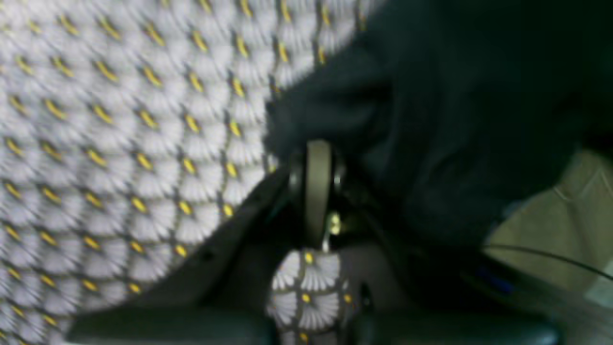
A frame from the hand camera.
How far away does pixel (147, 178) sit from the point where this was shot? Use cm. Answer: Looks like 16.1 cm.
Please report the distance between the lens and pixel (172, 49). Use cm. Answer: It's roughly 16.2 cm from the lens.
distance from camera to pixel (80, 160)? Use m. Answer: 0.158 m from the camera.
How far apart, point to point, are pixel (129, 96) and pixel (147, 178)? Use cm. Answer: I'd say 5.2 cm.
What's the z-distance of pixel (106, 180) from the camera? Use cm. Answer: The camera is 15.9 cm from pixel (106, 180).
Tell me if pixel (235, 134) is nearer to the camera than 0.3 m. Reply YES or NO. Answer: YES
